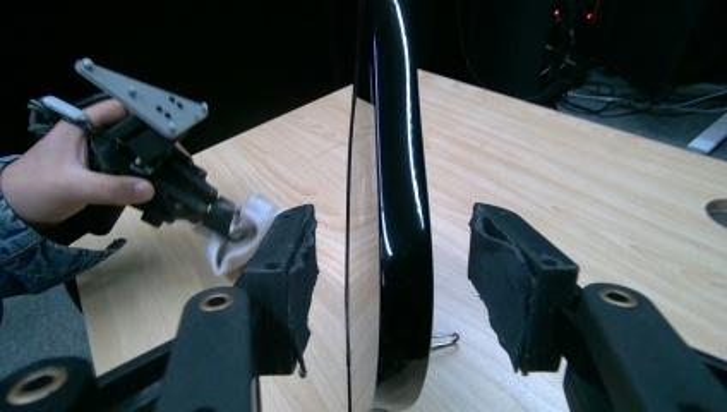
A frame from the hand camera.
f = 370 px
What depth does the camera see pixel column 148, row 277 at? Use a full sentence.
From the lens, pixel column 148, row 277 is about 37.3 cm away.

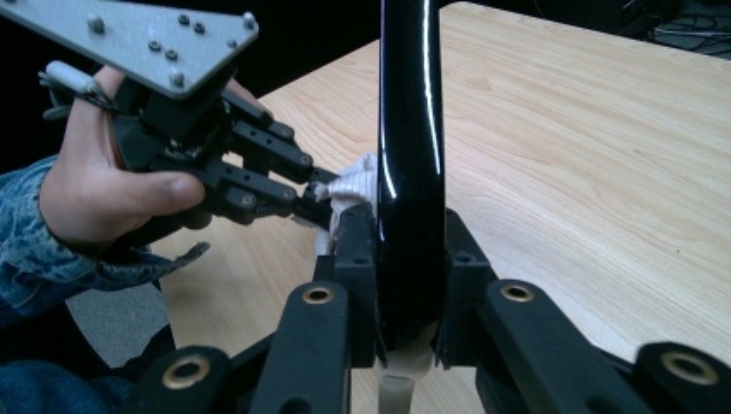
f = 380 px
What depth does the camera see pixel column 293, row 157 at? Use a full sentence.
From the lens, pixel column 293, row 157 is about 21.5 cm away.

